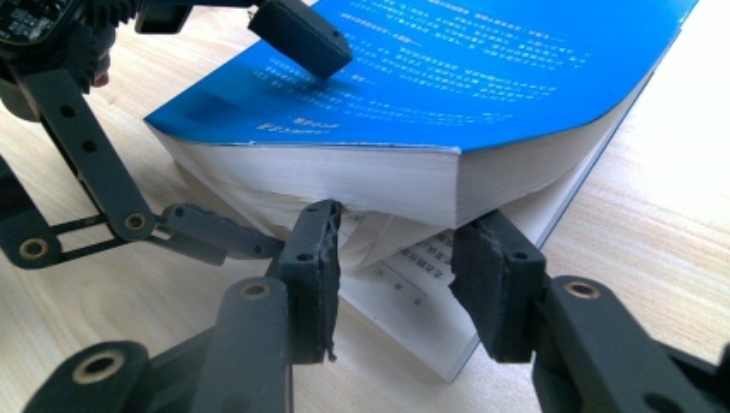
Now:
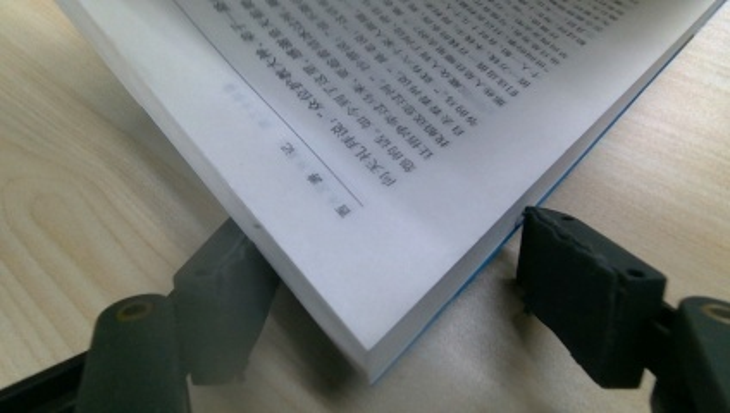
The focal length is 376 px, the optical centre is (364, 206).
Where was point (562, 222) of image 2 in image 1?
on the gripper
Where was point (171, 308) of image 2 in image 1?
on the gripper
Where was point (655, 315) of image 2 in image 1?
on the gripper
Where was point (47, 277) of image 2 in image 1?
hidden
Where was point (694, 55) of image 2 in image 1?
[629, 125]
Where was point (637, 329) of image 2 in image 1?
on the gripper
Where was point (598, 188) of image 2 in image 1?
[546, 255]
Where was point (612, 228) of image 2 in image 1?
hidden
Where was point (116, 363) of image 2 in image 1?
on the gripper
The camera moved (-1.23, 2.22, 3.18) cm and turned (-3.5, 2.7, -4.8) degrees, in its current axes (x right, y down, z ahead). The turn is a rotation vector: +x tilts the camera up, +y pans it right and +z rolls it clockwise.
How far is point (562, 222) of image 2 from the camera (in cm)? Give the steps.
In image 1: it moves with the camera, so can't triangulate
Depth by eye ~ 8.0 cm
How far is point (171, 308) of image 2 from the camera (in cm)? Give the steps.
In image 1: it moves with the camera, so can't triangulate
Depth by eye ~ 6.1 cm
